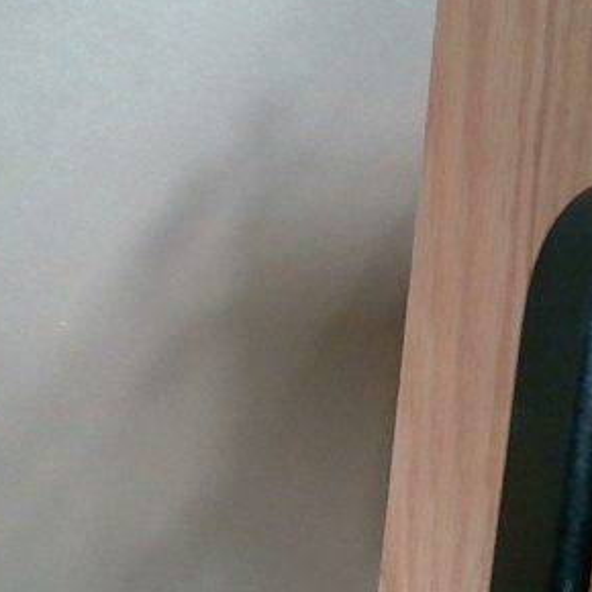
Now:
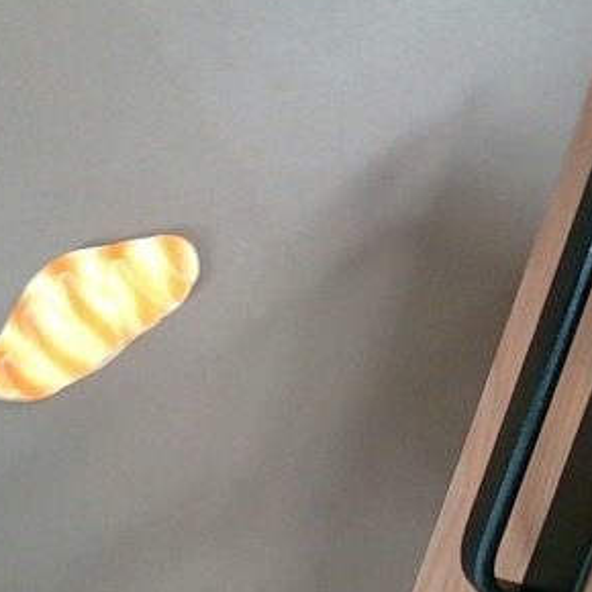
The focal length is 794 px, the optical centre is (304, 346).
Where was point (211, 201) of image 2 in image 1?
out of view
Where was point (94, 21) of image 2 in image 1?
out of view
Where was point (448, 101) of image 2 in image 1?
[165, 116]
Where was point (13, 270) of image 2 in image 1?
out of view
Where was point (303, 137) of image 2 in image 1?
out of view
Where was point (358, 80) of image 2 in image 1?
[19, 113]
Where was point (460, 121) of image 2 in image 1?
[190, 141]
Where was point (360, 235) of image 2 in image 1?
[85, 337]
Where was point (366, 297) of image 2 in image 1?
[118, 420]
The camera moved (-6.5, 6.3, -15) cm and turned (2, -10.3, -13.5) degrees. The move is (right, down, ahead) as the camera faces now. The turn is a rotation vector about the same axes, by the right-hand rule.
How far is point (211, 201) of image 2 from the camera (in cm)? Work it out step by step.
Match in image 1: out of view, so can't triangulate
Estimated depth ≈ 47.4 cm
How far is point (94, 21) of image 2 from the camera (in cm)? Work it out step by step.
Match in image 1: out of view, so can't triangulate
Estimated depth ≈ 44.6 cm
